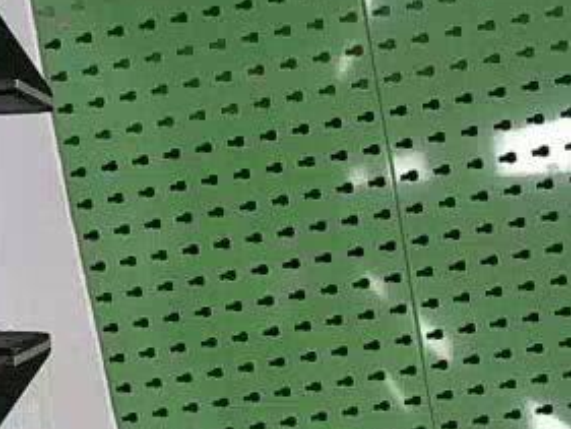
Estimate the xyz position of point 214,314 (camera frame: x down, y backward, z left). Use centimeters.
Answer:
(15.7, -67.9, 11.3)

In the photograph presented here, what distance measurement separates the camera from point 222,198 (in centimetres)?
67.1

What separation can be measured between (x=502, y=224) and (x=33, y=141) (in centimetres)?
70.4

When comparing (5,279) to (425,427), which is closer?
(5,279)

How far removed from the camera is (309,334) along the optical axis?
2.270 ft

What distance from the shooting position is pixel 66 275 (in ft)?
2.008

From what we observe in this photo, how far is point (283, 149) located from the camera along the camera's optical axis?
67.5 cm

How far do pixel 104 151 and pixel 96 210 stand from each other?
0.093 metres

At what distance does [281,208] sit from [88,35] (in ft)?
1.323

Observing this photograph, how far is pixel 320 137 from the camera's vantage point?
2.225 ft

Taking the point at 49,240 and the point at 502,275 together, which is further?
the point at 502,275

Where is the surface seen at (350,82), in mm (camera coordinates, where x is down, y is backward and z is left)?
(-199, -678, -96)

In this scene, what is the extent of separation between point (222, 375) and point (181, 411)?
0.089 meters

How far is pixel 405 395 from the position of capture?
0.709m

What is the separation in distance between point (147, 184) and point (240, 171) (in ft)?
0.479

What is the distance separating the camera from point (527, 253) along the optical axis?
2.347ft

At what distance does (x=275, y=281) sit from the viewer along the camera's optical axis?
68.4 cm

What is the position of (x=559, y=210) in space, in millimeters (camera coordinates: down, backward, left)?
(-6, -710, -415)

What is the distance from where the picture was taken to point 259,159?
2.207 feet

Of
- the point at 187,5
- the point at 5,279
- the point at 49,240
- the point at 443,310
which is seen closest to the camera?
the point at 5,279

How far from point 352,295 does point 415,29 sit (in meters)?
0.414

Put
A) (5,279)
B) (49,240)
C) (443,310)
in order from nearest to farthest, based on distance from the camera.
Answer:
1. (5,279)
2. (49,240)
3. (443,310)

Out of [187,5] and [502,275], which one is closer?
[187,5]
